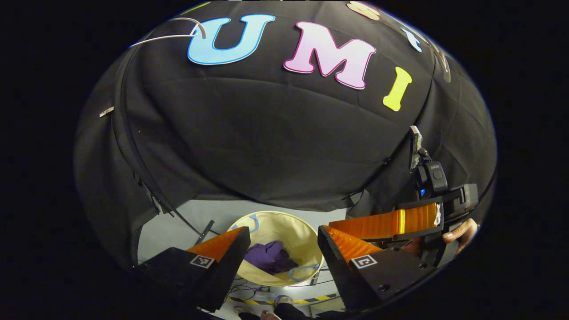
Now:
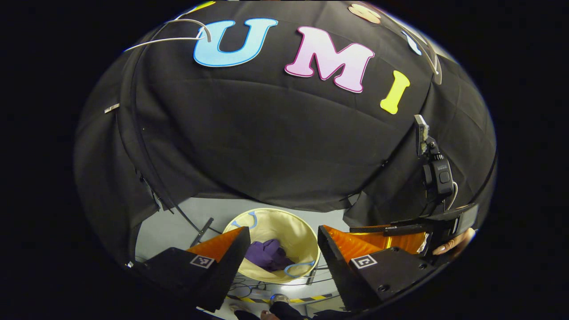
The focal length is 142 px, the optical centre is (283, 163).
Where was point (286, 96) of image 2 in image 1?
[285, 94]
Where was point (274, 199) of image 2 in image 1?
[276, 199]
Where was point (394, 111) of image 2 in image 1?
[396, 108]
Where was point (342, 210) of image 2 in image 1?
[344, 209]
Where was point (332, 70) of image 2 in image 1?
[333, 66]
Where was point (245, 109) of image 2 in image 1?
[242, 108]
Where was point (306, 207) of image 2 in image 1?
[307, 207]
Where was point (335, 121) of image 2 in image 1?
[337, 119]
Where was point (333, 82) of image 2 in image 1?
[334, 79]
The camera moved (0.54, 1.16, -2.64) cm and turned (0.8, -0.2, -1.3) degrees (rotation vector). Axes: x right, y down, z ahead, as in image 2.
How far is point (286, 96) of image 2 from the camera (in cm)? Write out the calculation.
Same point in image 1: (285, 94)
Lens distortion: too large to triangulate
Estimated depth ≈ 50.9 cm
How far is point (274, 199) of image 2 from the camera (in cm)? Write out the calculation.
Same point in image 1: (276, 199)
Lens distortion: too large to triangulate
Estimated depth ≈ 104.1 cm
